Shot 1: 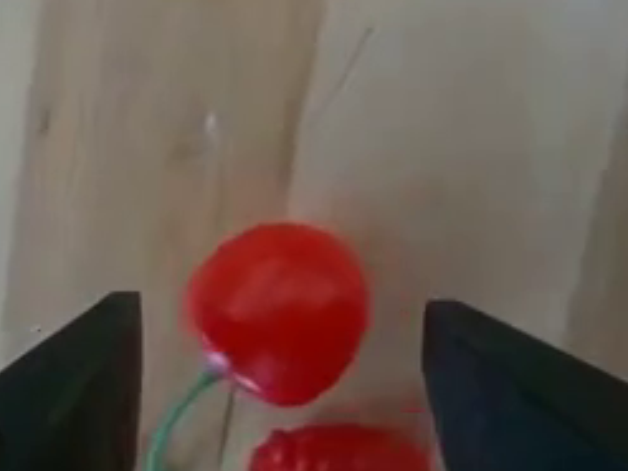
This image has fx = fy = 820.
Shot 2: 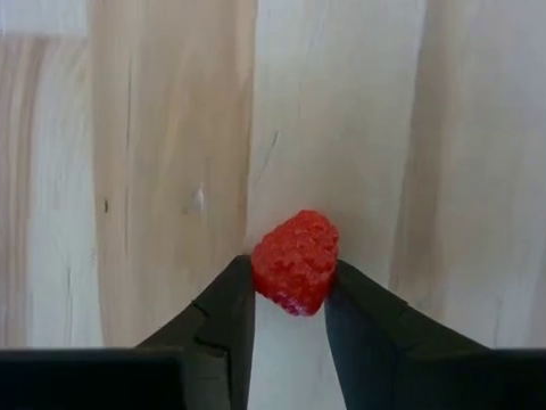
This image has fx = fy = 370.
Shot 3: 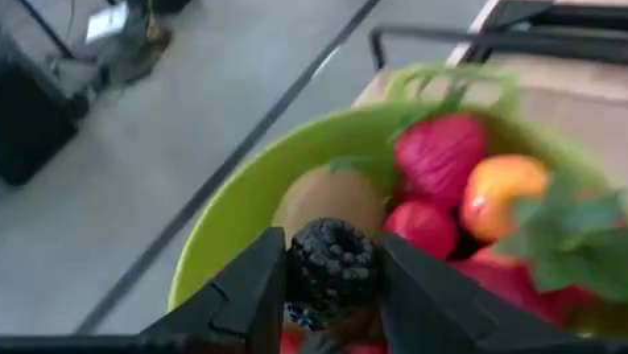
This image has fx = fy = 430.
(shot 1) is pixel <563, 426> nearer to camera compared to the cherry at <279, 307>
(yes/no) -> yes
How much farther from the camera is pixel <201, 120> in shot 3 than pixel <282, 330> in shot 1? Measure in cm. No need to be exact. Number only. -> 203
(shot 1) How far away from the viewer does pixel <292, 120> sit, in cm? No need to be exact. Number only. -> 12
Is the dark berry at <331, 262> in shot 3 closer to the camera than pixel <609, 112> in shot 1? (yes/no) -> yes
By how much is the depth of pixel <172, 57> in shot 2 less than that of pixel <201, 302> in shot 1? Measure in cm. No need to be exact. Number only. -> 2
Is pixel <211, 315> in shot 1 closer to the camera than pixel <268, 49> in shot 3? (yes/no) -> yes
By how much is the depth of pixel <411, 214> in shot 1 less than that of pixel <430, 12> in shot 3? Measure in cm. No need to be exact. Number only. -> 200
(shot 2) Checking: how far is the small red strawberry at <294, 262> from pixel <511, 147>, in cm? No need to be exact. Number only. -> 7
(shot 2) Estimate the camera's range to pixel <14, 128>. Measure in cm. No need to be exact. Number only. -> 9
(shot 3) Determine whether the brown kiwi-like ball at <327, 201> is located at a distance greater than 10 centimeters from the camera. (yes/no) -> yes
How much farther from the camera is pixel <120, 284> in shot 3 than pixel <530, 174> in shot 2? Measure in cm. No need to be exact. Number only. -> 151
